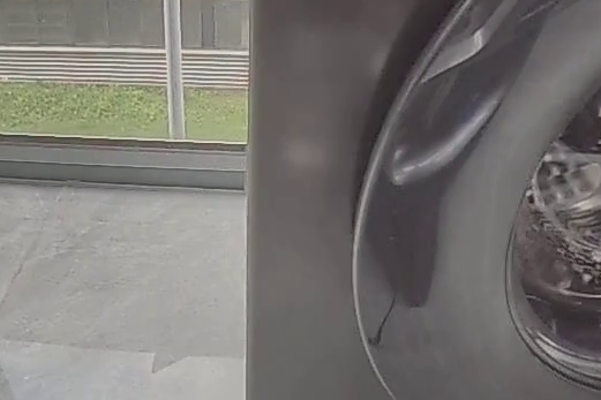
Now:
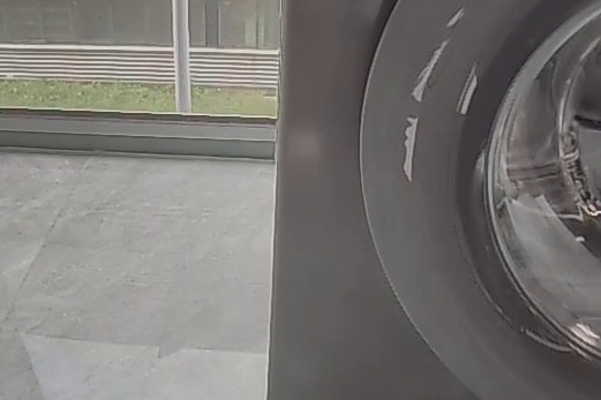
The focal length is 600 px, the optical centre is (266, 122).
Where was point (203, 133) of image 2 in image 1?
[186, 162]
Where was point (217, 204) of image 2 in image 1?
[198, 245]
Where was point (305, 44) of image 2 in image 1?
[278, 122]
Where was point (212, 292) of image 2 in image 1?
[191, 350]
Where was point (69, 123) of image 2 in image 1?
[42, 151]
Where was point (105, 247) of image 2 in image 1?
[75, 295]
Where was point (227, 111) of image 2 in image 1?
[216, 129]
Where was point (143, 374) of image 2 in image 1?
out of view
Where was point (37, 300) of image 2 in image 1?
out of view
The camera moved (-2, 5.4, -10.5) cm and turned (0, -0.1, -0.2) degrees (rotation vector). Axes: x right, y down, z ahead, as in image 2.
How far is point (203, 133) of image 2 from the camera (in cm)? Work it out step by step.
Match in image 1: (186, 162)
Lens distortion: small
Without the rotation = (186, 162) rotated by (0, 0.1, 0.2) degrees = (187, 162)
Disparity in y = 162 − 133 = 29 px
Pixels from centre = 162 − 122 = 40 px
Depth = (focal length × move down − pixels from centre × move ahead) ÷ disparity = (600 × 5.4 − 40 × (-10.5)) ÷ 29 = (3240 − (-420)) ÷ 29 = 3660 ÷ 29 = 126.2 cm
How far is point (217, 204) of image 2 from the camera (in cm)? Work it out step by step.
Match in image 1: (198, 245)
Lens distortion: small
Without the rotation = (198, 245) rotated by (0, 0.1, 0.2) degrees = (199, 245)
Disparity in y = 245 − 204 = 41 px
Pixels from centre = 245 − 122 = 123 px
Depth = (focal length × move down − pixels from centre × move ahead) ÷ disparity = (600 × 5.4 − 123 × (-10.5)) ÷ 41 = (3240 − (-1291.5)) ÷ 41 = 4531.5 ÷ 41 = 110.5 cm
